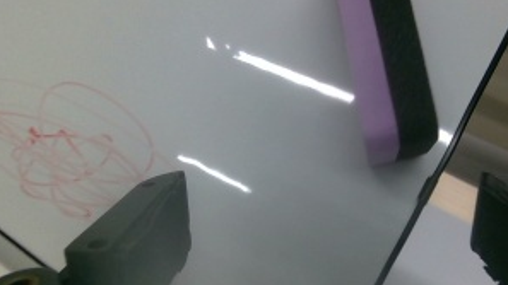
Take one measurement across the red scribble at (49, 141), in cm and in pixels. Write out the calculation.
True span ≈ 7.7 cm
Edge pixels: (17, 178), (98, 88)
Apparent span = sqrt((98 - 17)^2 + (178 - 88)^2) = 121 px
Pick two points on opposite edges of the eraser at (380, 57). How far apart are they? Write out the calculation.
True span ≈ 2.8 cm
Edge pixels: (352, 64), (422, 49)
Apparent span = sqrt((422 - 352)^2 + (64 - 49)^2) = 72 px
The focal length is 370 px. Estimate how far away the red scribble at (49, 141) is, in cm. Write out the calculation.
Depth = focal length * true span / apparent span = 370 * 7.7 / 121 = 23.5 cm
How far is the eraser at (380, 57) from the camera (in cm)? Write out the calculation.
Depth = focal length * true span / apparent span = 370 * 2.8 / 72 = 14.4 cm
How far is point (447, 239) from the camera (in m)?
0.348
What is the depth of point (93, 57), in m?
0.230
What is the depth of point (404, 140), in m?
0.148
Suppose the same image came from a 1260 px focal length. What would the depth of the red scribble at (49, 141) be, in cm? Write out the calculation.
Depth = focal length * true span / apparent span = 1260 * 7.7 / 121 = 80.2 cm
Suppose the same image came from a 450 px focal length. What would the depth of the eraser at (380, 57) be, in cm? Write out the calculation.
Depth = focal length * true span / apparent span = 450 * 2.8 / 72 = 17.5 cm
